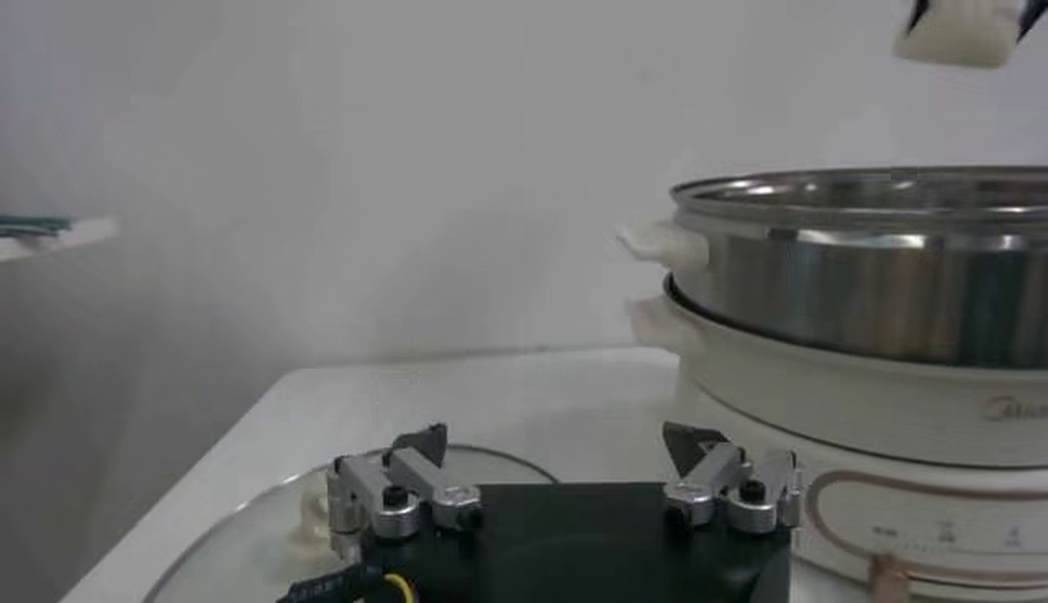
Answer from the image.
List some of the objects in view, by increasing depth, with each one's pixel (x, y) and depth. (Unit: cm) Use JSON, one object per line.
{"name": "stainless steel steamer pot", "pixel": [948, 266], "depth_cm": 23.4}
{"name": "white electric cooker", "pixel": [930, 469], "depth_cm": 26.5}

